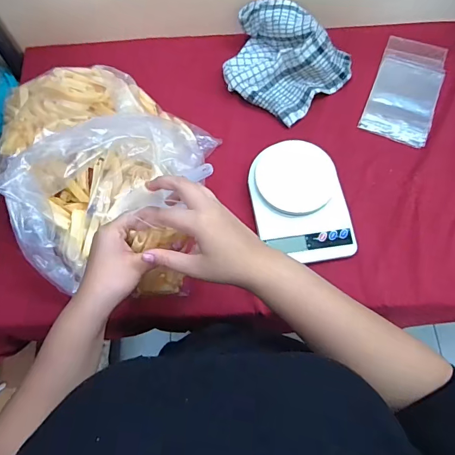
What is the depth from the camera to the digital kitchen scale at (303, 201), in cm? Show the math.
Edges: (286, 140), (315, 263)
Actual size across the view ≈ 18.0 cm
Size in pixels = √((315 - 286)² + (263 - 140)²) = 126 px
Focal length ≈ 380 px
Depth = focal length × actual size / size in pixels = 380 × 18.0 / 126 = 54.3 cm
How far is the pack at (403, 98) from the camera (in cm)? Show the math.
Edges: (423, 42), (390, 139)
Actual size across the view ≈ 16.8 cm
Size in pixels = √((423 - 390)² + (139 - 42)²) = 102 px
Depth = focal length × actual size / size in pixels = 380 × 16.8 / 102 = 62.6 cm
